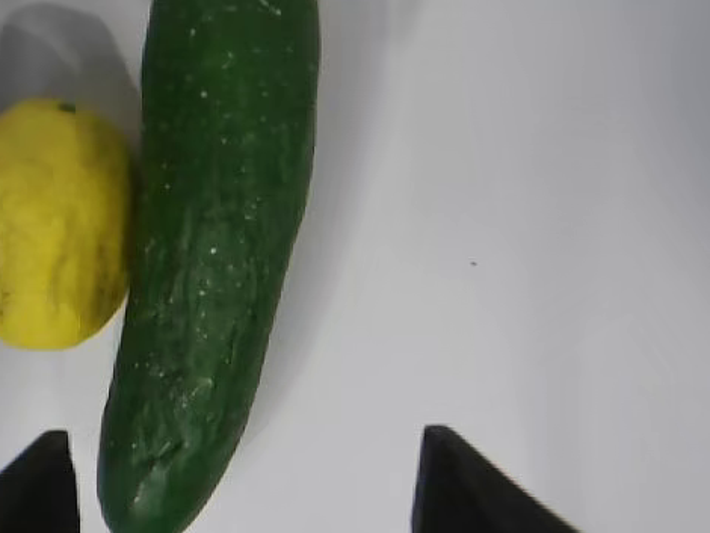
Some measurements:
Q: Say whether the arm needs to shift left or right to align with the lemon.
A: Relative to the gripper, the lemon is on the left.
Q: What forward distance along the tool axis separates the fingertips from the cucumber seen at column 230, row 71? Round it.
A: Depth-wise, along the approach, the cucumber seen at column 230, row 71 lies in front of the fingers by 7 cm.
Q: What's the vertical misalignment between the gripper heading and the lemon, seen in the wrist cam? Round it.
A: To line the gripper up with the lemon in its own frame, it must move 3 cm up.
Q: If I'm looking through this camera, how far away is the lemon? Round it.
A: From the viewpoint of this photo, the lemon is 18 cm away.
